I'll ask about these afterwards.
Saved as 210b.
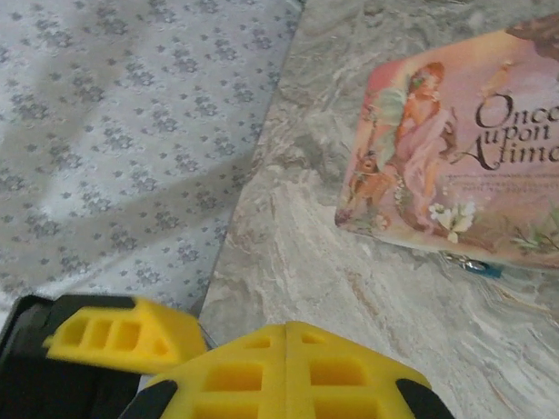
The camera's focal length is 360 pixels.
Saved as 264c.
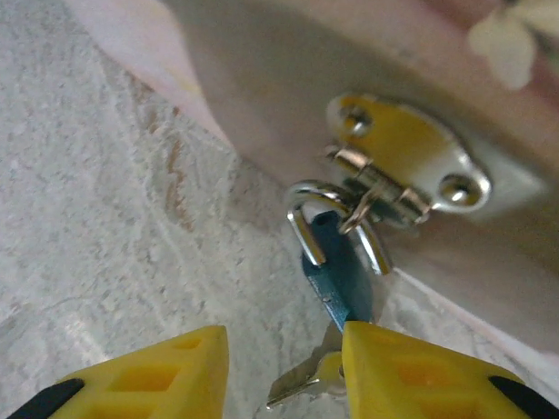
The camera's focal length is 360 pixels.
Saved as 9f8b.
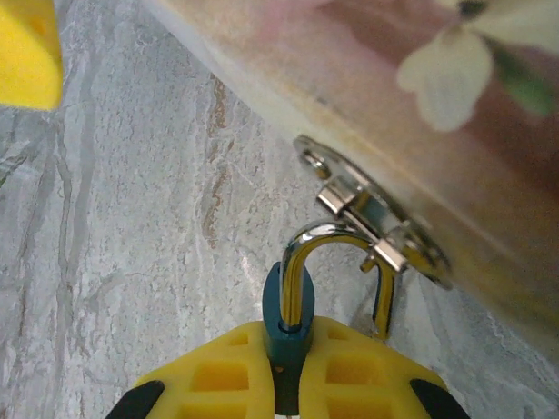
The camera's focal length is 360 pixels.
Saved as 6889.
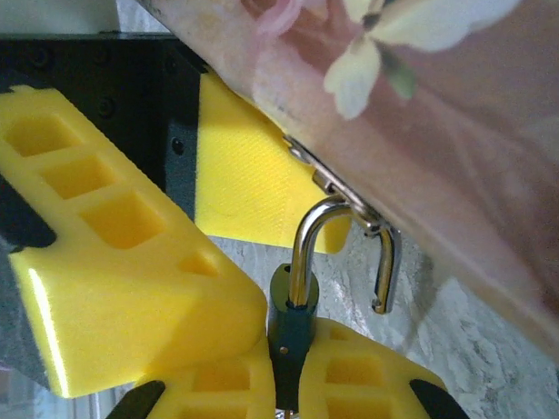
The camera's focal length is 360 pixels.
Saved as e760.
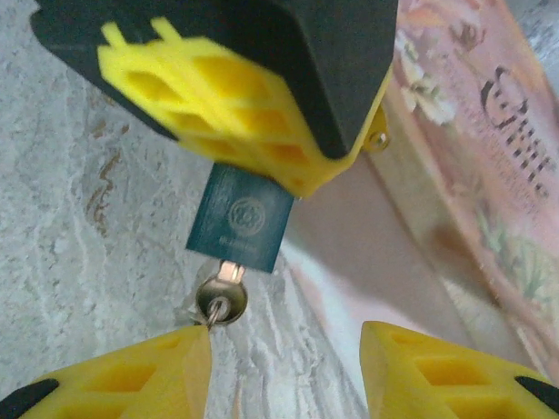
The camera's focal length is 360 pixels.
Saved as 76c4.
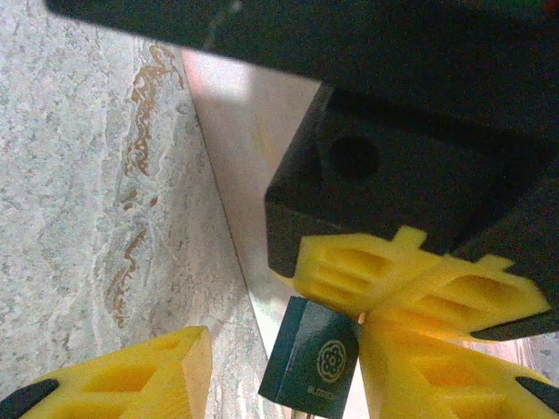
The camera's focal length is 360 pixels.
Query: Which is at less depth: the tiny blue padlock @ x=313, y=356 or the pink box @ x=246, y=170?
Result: the tiny blue padlock
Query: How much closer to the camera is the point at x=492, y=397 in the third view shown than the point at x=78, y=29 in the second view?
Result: 1.8 inches
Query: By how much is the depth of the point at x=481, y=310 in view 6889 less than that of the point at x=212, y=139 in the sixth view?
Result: 2.5 inches
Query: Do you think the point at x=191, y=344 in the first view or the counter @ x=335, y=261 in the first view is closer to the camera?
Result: the point at x=191, y=344 in the first view
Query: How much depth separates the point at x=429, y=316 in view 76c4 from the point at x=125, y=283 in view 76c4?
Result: 1.9 inches
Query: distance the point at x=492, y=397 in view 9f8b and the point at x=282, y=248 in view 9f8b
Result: 3.0 inches
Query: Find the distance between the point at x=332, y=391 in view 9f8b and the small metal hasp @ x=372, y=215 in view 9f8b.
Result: 1.2 inches
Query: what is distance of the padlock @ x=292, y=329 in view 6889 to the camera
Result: 3.0 inches
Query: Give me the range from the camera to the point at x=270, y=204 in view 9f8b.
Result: 5.5 inches
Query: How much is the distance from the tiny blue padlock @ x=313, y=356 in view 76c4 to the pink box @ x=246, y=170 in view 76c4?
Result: 4.4 inches
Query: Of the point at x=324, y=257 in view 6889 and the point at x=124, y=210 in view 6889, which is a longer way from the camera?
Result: the point at x=324, y=257 in view 6889
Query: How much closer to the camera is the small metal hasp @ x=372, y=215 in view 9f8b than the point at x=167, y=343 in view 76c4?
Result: 1.1 inches
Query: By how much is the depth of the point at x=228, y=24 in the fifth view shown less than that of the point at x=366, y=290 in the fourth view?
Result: 3.4 inches
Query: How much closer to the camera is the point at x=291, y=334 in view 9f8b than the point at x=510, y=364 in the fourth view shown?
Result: 0.8 inches
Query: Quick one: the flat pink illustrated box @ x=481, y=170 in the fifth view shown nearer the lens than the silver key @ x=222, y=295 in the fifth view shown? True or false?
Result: false
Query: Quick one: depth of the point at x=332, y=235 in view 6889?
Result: 3.8 inches
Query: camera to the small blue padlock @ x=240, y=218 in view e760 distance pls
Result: 3.5 inches
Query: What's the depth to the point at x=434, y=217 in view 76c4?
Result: 1.7 inches
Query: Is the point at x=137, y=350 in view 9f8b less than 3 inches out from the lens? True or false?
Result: false
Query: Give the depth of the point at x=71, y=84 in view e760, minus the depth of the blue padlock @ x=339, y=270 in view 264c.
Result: 1.6 inches
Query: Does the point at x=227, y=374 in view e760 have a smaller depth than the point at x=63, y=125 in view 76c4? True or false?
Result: false
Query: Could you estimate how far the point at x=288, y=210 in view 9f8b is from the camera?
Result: 5.3 inches
